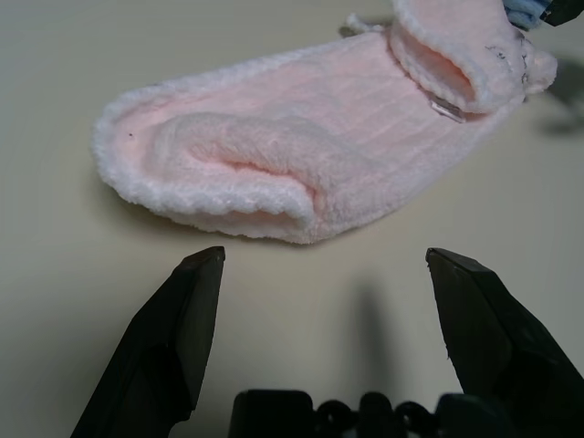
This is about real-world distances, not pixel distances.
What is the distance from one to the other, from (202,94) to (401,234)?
117 millimetres

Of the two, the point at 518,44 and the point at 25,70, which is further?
the point at 518,44

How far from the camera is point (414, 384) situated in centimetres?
13.6

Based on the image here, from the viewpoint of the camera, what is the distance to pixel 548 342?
0.237 feet

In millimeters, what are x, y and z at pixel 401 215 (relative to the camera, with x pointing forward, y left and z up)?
(186, -57, 3)

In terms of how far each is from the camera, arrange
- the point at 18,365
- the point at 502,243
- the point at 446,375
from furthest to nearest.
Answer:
the point at 502,243 > the point at 446,375 > the point at 18,365

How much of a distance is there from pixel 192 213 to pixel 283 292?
0.048m

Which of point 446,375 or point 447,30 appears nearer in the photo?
point 446,375

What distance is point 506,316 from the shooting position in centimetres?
7.9

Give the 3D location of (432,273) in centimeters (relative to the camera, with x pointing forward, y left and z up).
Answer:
(11.5, -4.5, -1.7)

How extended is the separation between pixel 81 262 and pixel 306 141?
94 millimetres

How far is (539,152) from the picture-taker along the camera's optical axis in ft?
0.855

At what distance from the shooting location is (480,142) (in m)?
0.235

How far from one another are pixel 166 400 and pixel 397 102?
8.47 inches

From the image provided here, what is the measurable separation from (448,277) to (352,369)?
0.054 meters

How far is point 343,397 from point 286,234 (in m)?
0.064

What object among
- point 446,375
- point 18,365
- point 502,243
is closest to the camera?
point 18,365

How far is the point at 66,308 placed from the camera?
0.120 metres

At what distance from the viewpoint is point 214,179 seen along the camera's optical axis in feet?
0.407

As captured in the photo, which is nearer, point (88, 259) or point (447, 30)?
point (88, 259)

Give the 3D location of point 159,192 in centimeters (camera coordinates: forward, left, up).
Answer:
(12.0, 4.4, 1.0)

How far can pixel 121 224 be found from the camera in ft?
0.471

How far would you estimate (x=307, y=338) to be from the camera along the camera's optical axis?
13.6 centimetres
